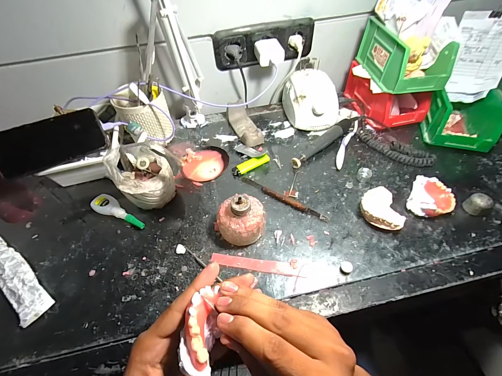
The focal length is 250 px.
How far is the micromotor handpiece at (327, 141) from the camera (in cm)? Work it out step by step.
Edges: (292, 165), (357, 116)
Physical span ≈ 17.0 cm
Span in pixels = sqrt((357 - 292)^2 + (165 - 116)^2) = 81 px
Depth = focal length * physical span / span in pixels = 250 * 17.0 / 81 = 52.5 cm
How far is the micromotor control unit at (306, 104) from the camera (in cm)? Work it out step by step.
Edges: (310, 68), (310, 131)
Physical span ≈ 14.4 cm
Span in pixels = 131 - 68 = 63 px
Depth = focal length * physical span / span in pixels = 250 * 14.4 / 63 = 57.1 cm
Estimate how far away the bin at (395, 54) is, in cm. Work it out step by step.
Edges: (358, 47), (450, 76)
Physical span ≈ 19.0 cm
Span in pixels = sqrt((450 - 358)^2 + (76 - 47)^2) = 96 px
Depth = focal length * physical span / span in pixels = 250 * 19.0 / 96 = 49.5 cm
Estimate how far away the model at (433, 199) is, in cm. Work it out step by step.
Edges: (406, 203), (456, 203)
Physical span ≈ 8.5 cm
Span in pixels = 456 - 406 = 50 px
Depth = focal length * physical span / span in pixels = 250 * 8.5 / 50 = 42.5 cm
